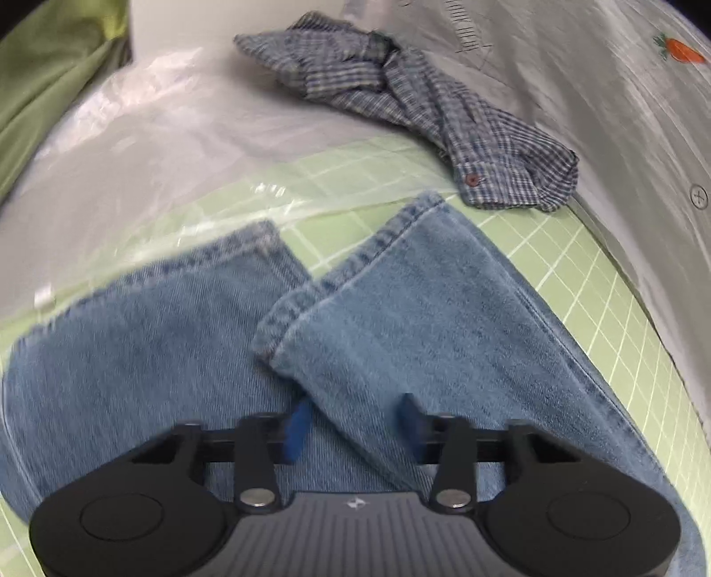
Relative to the camera, pixel x=215, y=111 is deeper than pixel x=107, y=269 by 9.7 cm.
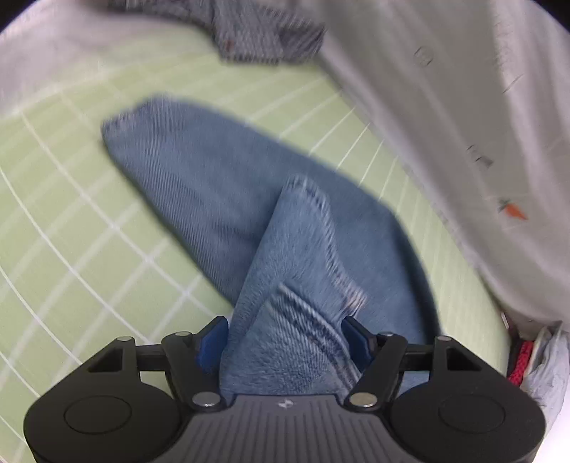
Relative to the camera, pixel x=330, y=63 is deeper than pixel x=147, y=139 by 19.1 cm.
